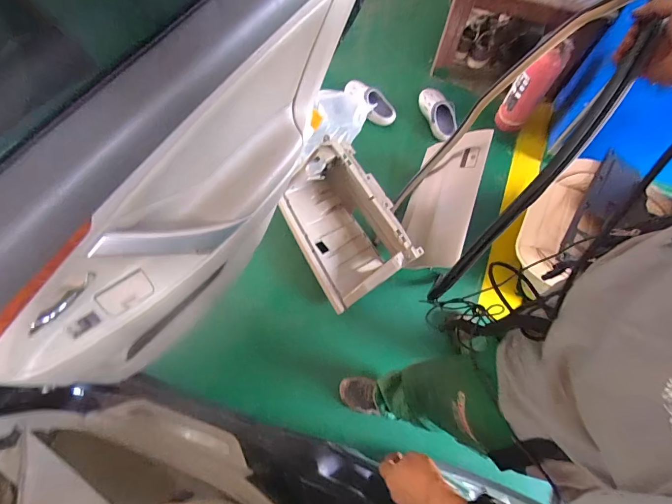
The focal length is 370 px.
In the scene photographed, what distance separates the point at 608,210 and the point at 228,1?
4.006 feet

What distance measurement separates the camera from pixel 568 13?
1.30m

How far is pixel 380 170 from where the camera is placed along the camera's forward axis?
1.75 metres

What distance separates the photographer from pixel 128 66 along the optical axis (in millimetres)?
458

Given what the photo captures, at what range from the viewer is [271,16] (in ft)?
1.73

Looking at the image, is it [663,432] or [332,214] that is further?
[332,214]

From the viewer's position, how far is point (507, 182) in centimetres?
165.7

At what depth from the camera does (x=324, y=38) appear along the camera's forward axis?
25.81 inches

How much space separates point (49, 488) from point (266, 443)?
0.44 metres

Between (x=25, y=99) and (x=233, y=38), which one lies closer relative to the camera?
(x=233, y=38)

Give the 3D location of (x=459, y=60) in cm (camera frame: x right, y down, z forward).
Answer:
(53.4, -83.1, 158.8)

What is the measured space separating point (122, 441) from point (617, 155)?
1653mm

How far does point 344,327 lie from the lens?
1.36 meters

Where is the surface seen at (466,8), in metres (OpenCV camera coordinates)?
(0.493, -0.922, 1.382)

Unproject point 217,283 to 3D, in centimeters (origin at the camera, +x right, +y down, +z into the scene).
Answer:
(-28.3, 7.6, 87.1)

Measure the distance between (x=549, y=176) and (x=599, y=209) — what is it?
78.8 cm

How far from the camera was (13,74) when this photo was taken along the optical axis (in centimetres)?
95.8

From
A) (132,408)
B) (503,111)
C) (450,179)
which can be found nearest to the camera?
(132,408)

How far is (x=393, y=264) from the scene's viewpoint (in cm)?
126.7

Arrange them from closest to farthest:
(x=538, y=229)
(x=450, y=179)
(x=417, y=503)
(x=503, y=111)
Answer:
1. (x=417, y=503)
2. (x=538, y=229)
3. (x=450, y=179)
4. (x=503, y=111)

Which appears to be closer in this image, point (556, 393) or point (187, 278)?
point (556, 393)

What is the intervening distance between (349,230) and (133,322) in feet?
2.91

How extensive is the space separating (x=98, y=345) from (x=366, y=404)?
2.838ft
